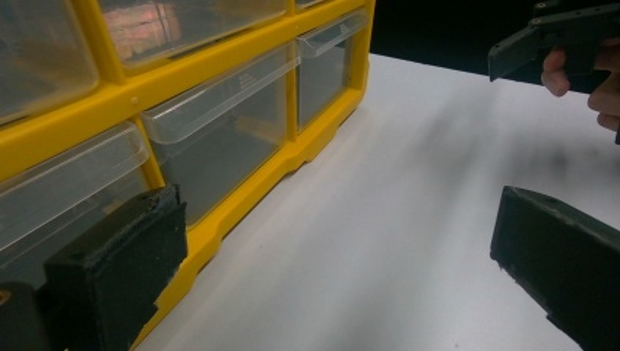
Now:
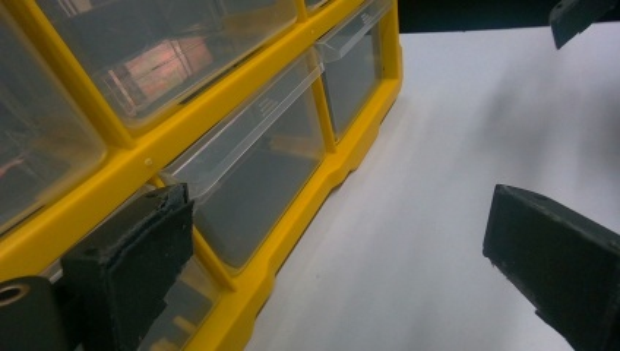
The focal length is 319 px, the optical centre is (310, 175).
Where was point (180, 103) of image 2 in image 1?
[169, 57]
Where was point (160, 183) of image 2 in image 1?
[140, 124]
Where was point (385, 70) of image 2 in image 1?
[351, 80]
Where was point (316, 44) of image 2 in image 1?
[297, 39]
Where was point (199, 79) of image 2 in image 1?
[191, 41]
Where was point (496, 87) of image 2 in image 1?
[440, 115]
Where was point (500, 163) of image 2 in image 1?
[432, 176]
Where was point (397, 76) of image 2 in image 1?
[360, 88]
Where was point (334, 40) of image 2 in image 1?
[313, 39]
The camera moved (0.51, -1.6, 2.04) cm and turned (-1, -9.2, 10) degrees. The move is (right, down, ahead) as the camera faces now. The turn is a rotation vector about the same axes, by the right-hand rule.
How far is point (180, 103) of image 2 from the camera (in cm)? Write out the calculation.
In image 1: (169, 57)
Lens distortion: small
With the camera's turn undone = (169, 57) rotated by (1, 9.2, -10) degrees = (208, 79)
Disparity in x = 208 - 180 = 28 px
Pixels from centre = 208 - 310 = -102 px
Depth = (focal length * move right - pixels from centre * move ahead) / disparity = (319 * 0.51 - (-102) * 2.04) / 28 = (162.69 - (-208.08)) / 28 = 370.77 / 28 = 13.2 cm
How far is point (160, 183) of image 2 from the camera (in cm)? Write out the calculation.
In image 1: (140, 124)
Lens distortion: small
With the camera's turn undone = (140, 124) rotated by (1, 9.2, -10) degrees = (194, 146)
Disparity in y = 146 - 183 = -37 px
Pixels from centre = 146 - 175 = -29 px
Depth = (focal length * move down - pixels from centre * move ahead) / disparity = (319 * (-1.6) - (-29) * 2.04) / (-37) = (-510.4 - (-59.16)) / (-37) = -451.24 / (-37) = 12.2 cm
